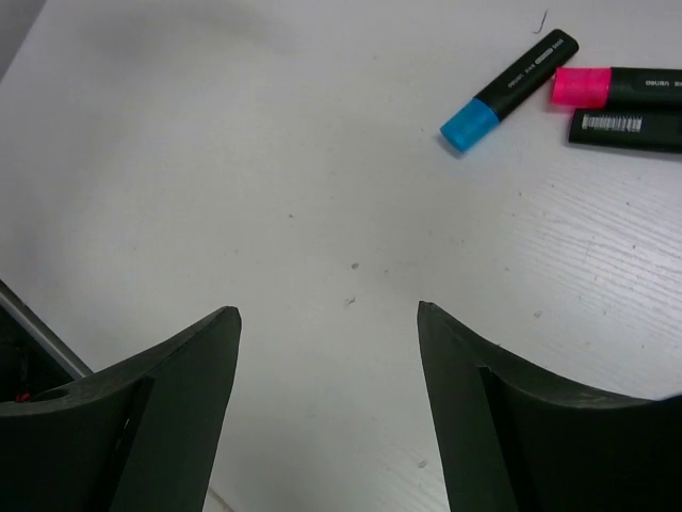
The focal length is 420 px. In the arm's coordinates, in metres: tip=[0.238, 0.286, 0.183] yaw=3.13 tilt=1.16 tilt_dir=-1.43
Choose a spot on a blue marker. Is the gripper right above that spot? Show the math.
Blue marker: pixel (507, 91)
Spot straight below the gripper: (413, 341)
Gap right in the picture ≈ 0.079 m
Gap up in the picture ≈ 0.164 m
Picture right, in the arm's axes = (cos(yaw), sin(yaw)) = (cos(3.13), sin(3.13)) = (-1.000, 0.012)
Picture up, in the arm's axes = (-sin(yaw), cos(yaw)) = (-0.012, -1.000)
Move = gap right × picture right + gap up × picture up = 0.079 × (-1.000, 0.012) + 0.164 × (-0.012, -1.000) = (-0.081, -0.163) m
Target = tip + move = (0.238, 0.286) + (-0.081, -0.163) = (0.157, 0.123) m
Distance to move = √((-0.081)² + (-0.163)²) = 0.182 m
Lined up (within 0.02 m)? 0.182 ≥ 0.02, so no
